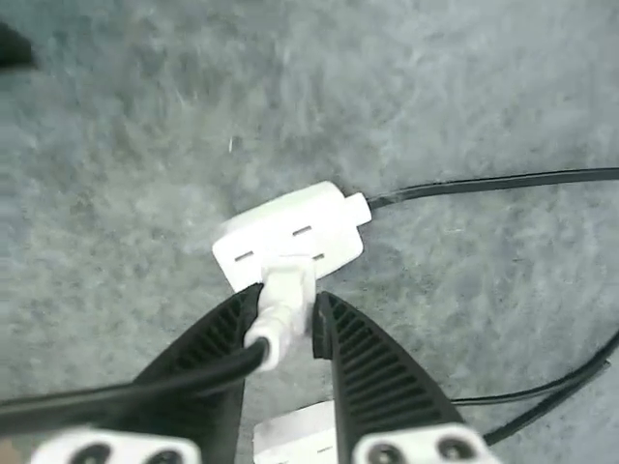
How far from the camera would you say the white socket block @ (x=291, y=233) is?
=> Roughly 15.1 centimeters.
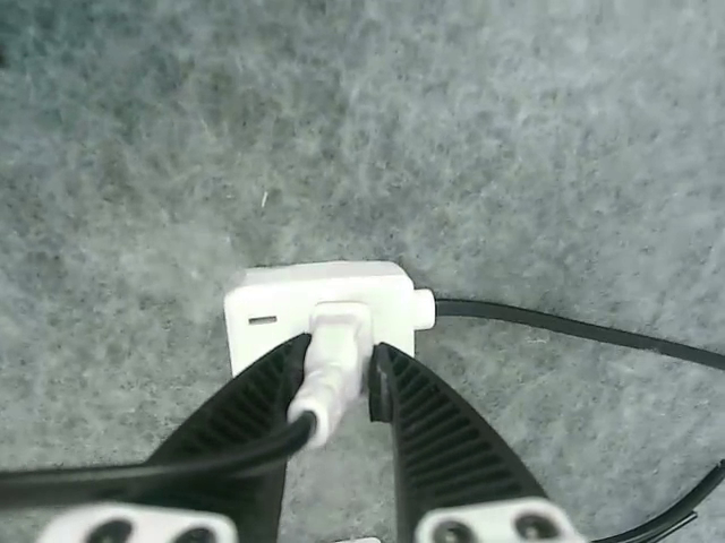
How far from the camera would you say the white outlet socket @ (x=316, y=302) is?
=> Roughly 12.7 centimeters.
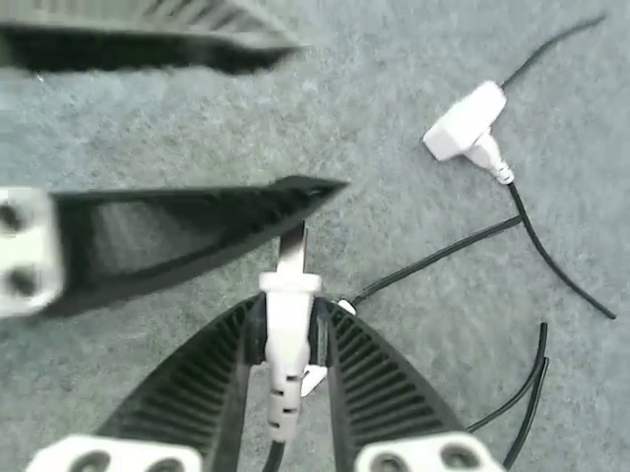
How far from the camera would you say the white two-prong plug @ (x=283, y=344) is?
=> Roughly 11.0 centimeters.
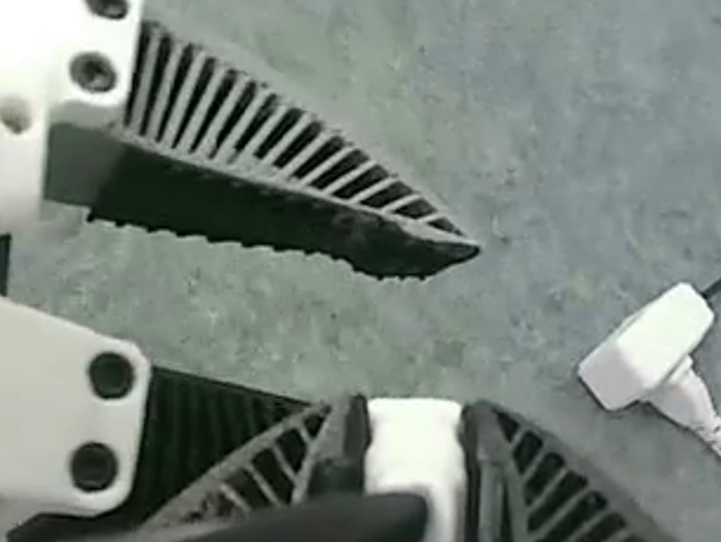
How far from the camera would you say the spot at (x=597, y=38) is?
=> Roughly 44.3 centimeters.
